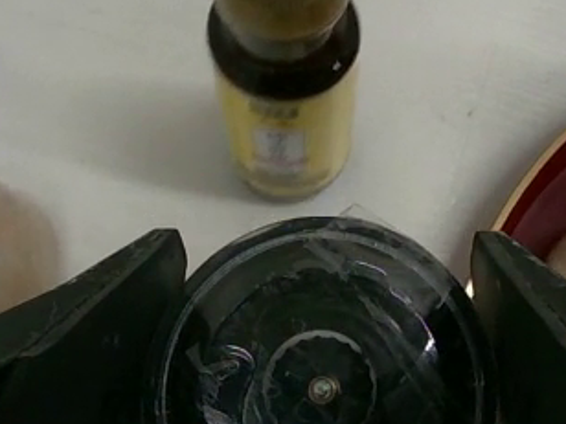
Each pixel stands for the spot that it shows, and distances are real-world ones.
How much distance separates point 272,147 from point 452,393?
0.101 metres

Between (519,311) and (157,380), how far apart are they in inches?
2.33

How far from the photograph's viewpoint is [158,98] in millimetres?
275

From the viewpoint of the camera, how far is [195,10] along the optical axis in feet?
0.927

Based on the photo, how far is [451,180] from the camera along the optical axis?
0.268 meters

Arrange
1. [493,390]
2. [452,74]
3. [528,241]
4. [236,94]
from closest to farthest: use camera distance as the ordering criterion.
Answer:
[493,390], [236,94], [528,241], [452,74]

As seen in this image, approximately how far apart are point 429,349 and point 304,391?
0.022 m

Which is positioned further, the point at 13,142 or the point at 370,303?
the point at 13,142

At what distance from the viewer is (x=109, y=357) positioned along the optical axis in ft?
0.367

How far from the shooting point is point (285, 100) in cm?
16.6

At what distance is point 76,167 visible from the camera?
0.270 m

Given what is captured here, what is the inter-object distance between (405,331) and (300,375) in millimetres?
19

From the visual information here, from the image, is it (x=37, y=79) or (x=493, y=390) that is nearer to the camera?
(x=493, y=390)

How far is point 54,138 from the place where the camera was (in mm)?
272

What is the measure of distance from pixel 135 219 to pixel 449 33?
0.464ft

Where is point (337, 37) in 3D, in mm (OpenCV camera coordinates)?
(12, -39, 156)

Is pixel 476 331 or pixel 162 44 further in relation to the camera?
pixel 162 44

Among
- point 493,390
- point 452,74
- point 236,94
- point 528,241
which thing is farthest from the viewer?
point 452,74

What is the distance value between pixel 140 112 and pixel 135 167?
0.021 metres

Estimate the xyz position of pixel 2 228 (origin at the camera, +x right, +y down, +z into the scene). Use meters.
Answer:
(-0.099, 0.005, 0.264)

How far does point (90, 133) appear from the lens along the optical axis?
0.273 m

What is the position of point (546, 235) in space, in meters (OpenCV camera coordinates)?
(0.097, 0.009, 0.257)

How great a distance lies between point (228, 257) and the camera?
0.125 m
